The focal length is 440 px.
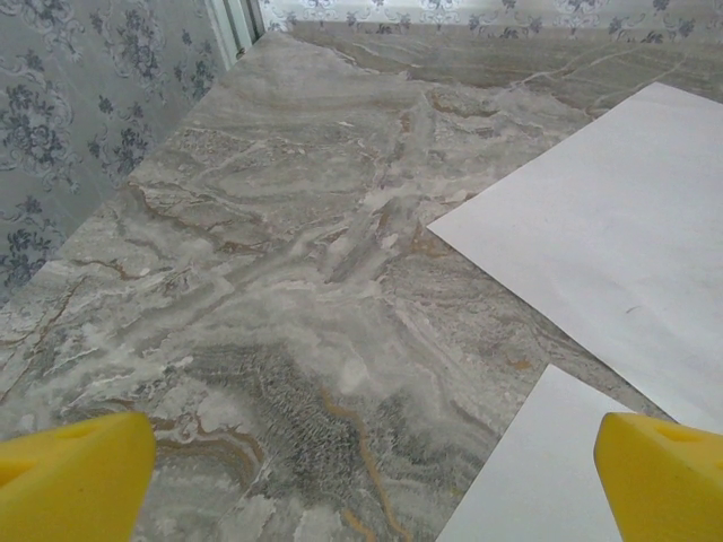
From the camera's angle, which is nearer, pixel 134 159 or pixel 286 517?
pixel 286 517

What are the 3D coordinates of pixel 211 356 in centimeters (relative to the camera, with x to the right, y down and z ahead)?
(-6.6, 3.6, 18.9)

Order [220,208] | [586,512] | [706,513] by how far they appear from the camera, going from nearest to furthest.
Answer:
[706,513]
[586,512]
[220,208]

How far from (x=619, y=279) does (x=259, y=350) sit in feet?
0.531

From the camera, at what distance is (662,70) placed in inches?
12.09

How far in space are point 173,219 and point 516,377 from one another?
198 mm

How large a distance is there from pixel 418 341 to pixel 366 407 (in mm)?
35

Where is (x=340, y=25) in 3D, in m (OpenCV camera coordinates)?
(-0.024, -0.228, 0.407)

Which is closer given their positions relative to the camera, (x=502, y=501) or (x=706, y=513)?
(x=706, y=513)

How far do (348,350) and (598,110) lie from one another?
0.755 ft

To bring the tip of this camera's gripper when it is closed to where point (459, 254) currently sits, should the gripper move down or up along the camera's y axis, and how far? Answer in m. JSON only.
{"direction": "up", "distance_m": 0.043}

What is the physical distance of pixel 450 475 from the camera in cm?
15.0

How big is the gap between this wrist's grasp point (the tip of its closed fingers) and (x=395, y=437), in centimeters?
7.3

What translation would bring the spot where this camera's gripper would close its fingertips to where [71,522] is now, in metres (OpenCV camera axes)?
(-0.049, 0.005, -0.023)

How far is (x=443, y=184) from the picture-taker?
0.248 metres

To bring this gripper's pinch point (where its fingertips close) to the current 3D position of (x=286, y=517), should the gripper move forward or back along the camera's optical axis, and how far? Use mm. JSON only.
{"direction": "forward", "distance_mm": 53}

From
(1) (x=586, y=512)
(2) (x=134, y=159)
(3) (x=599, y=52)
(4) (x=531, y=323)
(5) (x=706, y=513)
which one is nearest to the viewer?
(5) (x=706, y=513)

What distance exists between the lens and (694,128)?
0.859 feet

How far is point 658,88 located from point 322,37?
0.267 m

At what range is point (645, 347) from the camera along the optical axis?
174mm

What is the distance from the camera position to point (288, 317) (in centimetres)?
19.9

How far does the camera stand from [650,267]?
0.653 ft

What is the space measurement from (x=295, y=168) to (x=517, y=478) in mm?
203

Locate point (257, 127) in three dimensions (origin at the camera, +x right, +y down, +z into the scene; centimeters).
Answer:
(-7.6, -10.0, 30.5)

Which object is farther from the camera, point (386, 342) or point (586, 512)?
point (386, 342)

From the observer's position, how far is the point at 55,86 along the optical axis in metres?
0.282

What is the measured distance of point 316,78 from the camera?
0.343 metres
